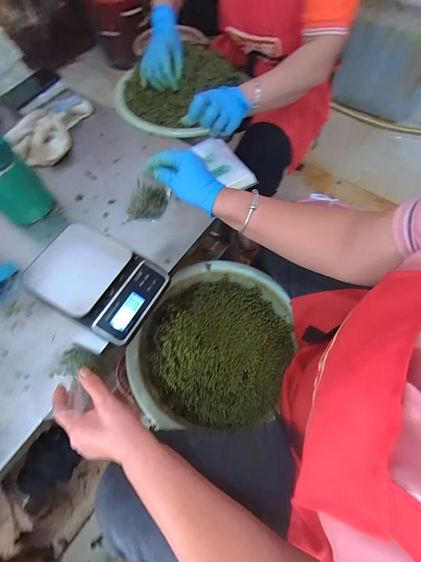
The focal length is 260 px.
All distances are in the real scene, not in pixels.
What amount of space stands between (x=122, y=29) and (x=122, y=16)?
6.1 centimetres

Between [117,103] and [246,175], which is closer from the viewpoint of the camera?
[246,175]

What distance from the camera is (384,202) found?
1.122 metres

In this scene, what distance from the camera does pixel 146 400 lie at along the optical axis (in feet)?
1.686

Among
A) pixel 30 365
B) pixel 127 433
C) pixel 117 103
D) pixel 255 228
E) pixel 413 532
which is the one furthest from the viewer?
pixel 117 103

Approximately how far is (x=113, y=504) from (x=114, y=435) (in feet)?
0.289

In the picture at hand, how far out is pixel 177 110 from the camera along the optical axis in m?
0.671

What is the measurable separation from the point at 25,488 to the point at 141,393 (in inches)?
12.25

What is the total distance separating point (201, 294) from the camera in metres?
0.638

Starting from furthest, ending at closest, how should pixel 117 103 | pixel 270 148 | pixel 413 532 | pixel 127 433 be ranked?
pixel 270 148 → pixel 117 103 → pixel 127 433 → pixel 413 532

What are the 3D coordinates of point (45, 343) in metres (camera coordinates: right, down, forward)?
(-0.282, 0.106, 0.452)

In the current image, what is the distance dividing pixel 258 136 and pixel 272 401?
2.217 ft

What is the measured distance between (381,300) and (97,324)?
389 mm

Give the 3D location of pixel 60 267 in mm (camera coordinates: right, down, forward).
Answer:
(-257, -23, 451)

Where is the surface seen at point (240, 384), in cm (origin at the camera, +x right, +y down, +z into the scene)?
(5.9, 20.4, 51.9)

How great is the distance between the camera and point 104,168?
61.4cm

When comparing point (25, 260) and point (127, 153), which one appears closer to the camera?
point (25, 260)

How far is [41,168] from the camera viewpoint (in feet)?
2.064

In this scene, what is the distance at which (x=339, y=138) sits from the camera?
4.379ft

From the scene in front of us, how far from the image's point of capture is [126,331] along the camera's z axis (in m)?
0.438

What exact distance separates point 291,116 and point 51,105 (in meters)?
0.616

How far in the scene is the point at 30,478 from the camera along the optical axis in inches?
21.47
